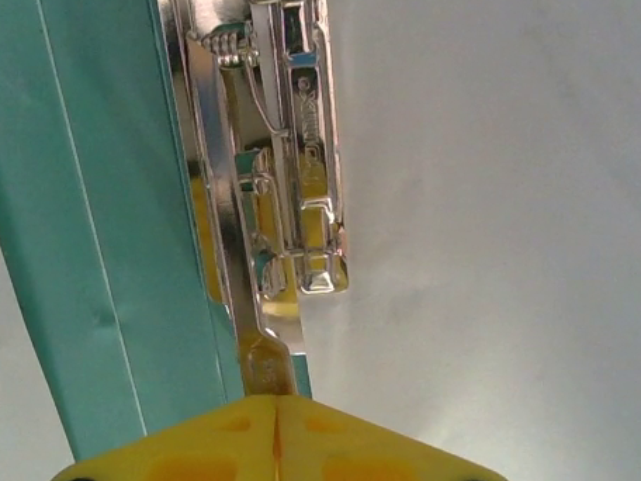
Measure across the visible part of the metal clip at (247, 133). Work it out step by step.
Real size ~ 2.8 cm
Edges: (183, 144), (335, 119)
Size in pixels = sqrt((335 - 183)**2 + (144 - 119)**2) = 154 px
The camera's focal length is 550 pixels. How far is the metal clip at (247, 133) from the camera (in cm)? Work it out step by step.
Depth = focal length * real size / size in pixels = 550 * 2.8 / 154 = 10.0 cm
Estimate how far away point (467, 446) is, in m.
0.13
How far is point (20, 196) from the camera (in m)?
0.11
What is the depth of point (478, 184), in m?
0.11
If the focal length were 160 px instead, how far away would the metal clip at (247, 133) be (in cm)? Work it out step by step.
Depth = focal length * real size / size in pixels = 160 * 2.8 / 154 = 2.9 cm
